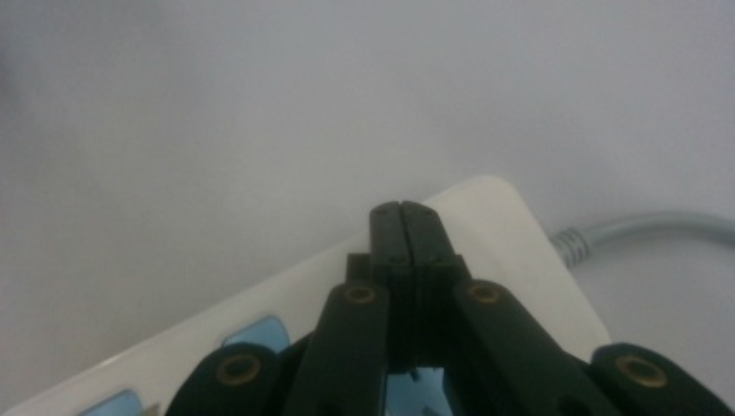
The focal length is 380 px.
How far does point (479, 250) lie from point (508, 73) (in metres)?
0.09

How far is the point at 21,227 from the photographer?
0.14 metres

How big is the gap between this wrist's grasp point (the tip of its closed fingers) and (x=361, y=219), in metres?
0.04

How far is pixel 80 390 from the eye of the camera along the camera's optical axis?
0.10 meters

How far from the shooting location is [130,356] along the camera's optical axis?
0.10 meters

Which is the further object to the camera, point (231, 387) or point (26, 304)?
point (26, 304)

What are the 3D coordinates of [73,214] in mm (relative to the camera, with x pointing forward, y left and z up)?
(141, 110, -2)

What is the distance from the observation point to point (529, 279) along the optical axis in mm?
114

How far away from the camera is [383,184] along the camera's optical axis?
15.0 centimetres

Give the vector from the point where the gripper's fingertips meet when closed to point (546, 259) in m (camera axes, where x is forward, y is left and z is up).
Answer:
(0.004, -0.047, -0.007)

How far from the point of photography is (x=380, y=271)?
79 millimetres

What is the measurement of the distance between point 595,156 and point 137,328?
19.0 cm

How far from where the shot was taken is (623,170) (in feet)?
0.52

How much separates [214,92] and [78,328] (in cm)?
10.1

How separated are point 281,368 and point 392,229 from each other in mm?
43

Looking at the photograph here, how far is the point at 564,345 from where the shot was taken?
0.11 metres

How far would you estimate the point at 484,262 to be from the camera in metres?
0.11

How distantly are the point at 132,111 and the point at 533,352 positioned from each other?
0.17 metres

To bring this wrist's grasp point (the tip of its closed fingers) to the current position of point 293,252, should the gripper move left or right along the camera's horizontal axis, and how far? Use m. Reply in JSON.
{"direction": "left", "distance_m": 0.036}

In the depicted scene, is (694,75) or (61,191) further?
(694,75)

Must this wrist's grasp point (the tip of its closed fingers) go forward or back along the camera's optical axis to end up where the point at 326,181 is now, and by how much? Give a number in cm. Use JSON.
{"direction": "forward", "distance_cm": 3.7}

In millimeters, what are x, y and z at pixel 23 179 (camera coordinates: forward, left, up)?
(144, 132, 11)

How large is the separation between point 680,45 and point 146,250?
0.25 metres

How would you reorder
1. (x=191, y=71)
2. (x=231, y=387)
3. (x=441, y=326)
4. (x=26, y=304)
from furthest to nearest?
(x=191, y=71)
(x=26, y=304)
(x=441, y=326)
(x=231, y=387)

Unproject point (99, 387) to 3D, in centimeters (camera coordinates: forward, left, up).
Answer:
(10.1, 7.2, -4.8)

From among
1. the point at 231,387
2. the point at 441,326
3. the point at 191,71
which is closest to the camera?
the point at 231,387

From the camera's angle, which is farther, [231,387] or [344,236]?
[344,236]
